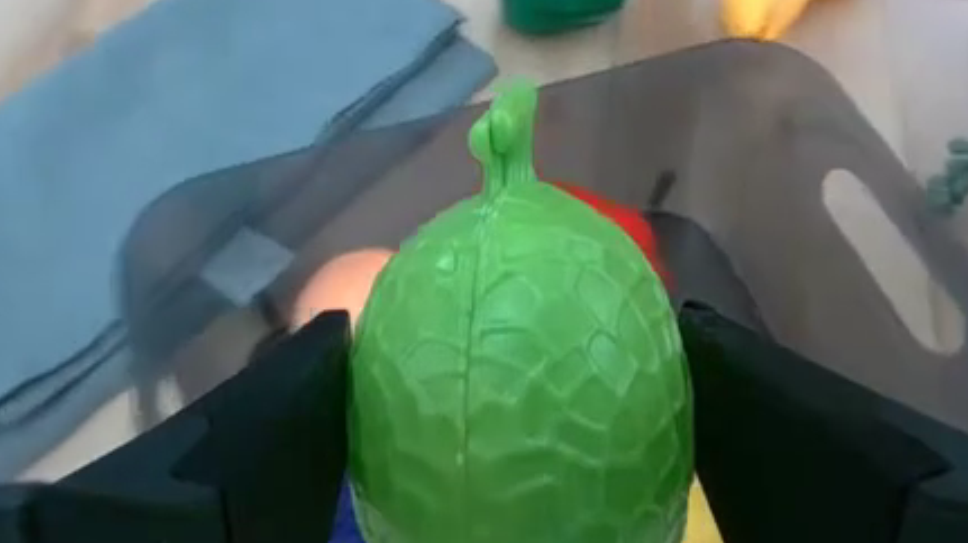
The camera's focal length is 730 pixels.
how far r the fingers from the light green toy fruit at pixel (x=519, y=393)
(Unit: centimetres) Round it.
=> The fingertips are 3 cm from the light green toy fruit at pixel (x=519, y=393).
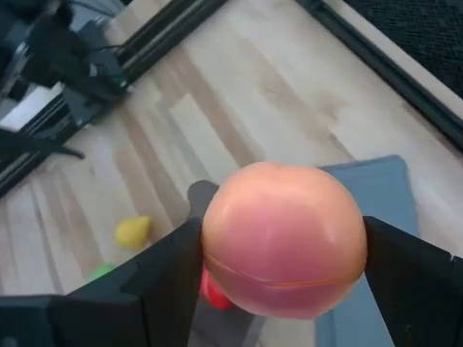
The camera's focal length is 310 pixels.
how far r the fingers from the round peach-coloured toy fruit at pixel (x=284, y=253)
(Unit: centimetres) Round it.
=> The fingertips are 3 cm from the round peach-coloured toy fruit at pixel (x=284, y=253).
